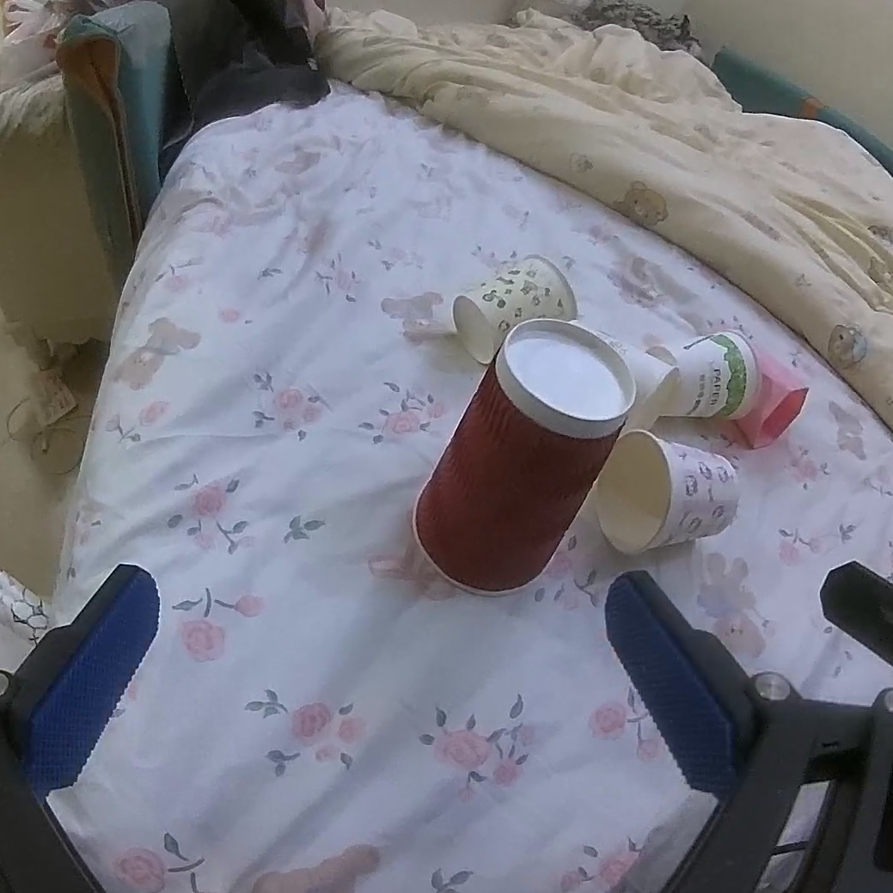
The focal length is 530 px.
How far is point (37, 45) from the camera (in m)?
0.556
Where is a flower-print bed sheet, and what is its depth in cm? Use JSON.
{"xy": [332, 732], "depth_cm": 20.3}
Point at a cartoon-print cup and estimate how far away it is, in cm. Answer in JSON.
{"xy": [522, 290], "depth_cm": 34.9}
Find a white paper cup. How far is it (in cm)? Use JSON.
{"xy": [661, 492], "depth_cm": 25.2}
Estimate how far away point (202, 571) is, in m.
0.244
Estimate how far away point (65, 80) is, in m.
0.367
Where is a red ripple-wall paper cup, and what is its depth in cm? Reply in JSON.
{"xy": [517, 468], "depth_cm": 20.9}
